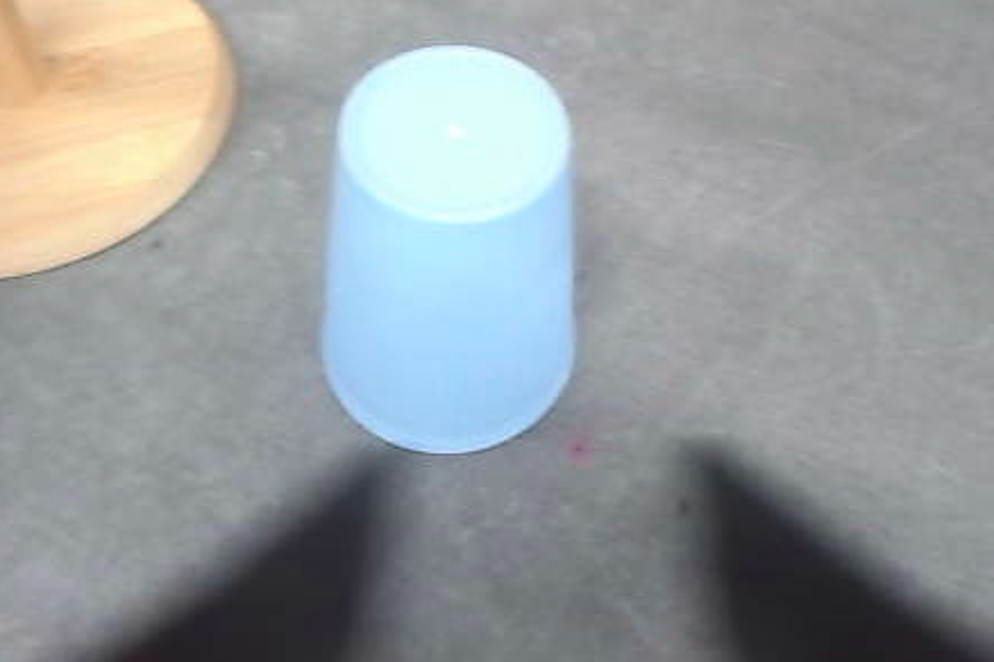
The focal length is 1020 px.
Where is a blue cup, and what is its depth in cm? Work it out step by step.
Pixel: (448, 336)
Edge pixels: (327, 249), (570, 249)
Size in the image = 570 − 327 = 243 px
Actual size ≈ 6.5 cm
Distance = focal length × actual size ÷ size in the image = 1020 × 6.5 ÷ 243 = 27.3 cm
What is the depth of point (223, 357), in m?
0.330
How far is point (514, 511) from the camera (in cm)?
31.0
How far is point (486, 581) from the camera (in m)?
0.298
